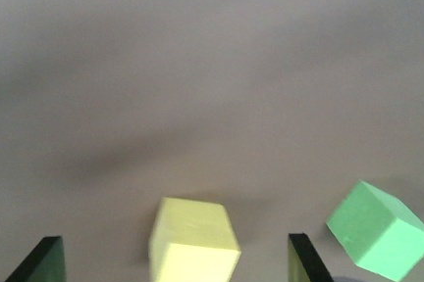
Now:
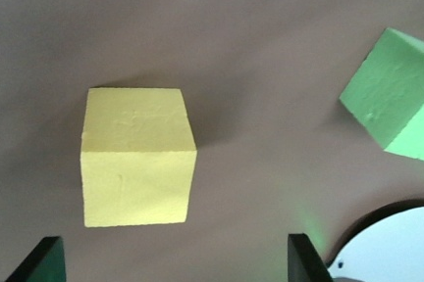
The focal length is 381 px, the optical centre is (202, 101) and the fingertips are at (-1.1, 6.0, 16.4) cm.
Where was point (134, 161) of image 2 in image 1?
[199, 252]
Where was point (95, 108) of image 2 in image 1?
[172, 212]
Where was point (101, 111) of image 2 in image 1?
[176, 215]
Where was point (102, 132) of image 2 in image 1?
[177, 230]
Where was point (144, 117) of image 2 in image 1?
[204, 222]
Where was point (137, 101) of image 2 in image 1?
[198, 211]
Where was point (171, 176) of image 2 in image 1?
[219, 266]
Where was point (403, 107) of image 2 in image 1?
[368, 236]
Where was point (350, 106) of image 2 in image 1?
[333, 230]
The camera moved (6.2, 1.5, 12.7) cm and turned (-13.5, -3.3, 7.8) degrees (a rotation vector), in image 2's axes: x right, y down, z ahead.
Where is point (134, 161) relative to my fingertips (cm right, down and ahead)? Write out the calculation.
Same point in image 1: (199, 252)
Lens distortion: small
With the camera's turn undone = (199, 252) rotated by (13.5, 3.3, -7.8) degrees = (234, 153)
Disparity in x = 234 - 134 = 100 px
Pixels from centre = 234 - 202 = 32 px
Depth = (focal length * move right - pixels from centre * move ahead) / disparity = (381 * 6.2 - 32 * 12.7) / 100 = (2362.2 - 406.4) / 100 = 1955.8 / 100 = 19.6 cm
Right of the camera = (x - centre x) * depth / focal length = (134 - 202) * 19.6 / 381 = -3.5 cm
Down from the camera = (y - centre y) * depth / focal length = (161 - 101) * 19.6 / 381 = 3.1 cm
Offset = (right, down, depth) - fingertips = (-3.5, 3.1, 19.6) - (-1.1, 6.0, 16.4) = (-2.4, -2.9, 3.2) cm
Between the fingers? no
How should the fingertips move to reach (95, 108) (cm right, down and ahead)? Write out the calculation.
Same point in image 1: (172, 212)
Lens distortion: small
With the camera's turn undone = (172, 212) rotated by (13.5, 3.3, -7.8) degrees = (204, 121)
Disparity in x = 204 - 95 = 109 px
Pixels from centre = 204 - 202 = 2 px
Depth = (focal length * move right - pixels from centre * move ahead) / disparity = (381 * 6.2 - 2 * 12.7) / 109 = (2362.2 - 25.4) / 109 = 2336.8 / 109 = 21.4 cm
Right of the camera = (x - centre x) * depth / focal length = (95 - 202) * 21.4 / 381 = -6.0 cm
Down from the camera = (y - centre y) * depth / focal length = (108 - 101) * 21.4 / 381 = 0.4 cm
Offset = (right, down, depth) - fingertips = (-6.0, 0.4, 21.4) - (-1.1, 6.0, 16.4) = (-4.9, -5.6, 5.0) cm
Between the fingers? no
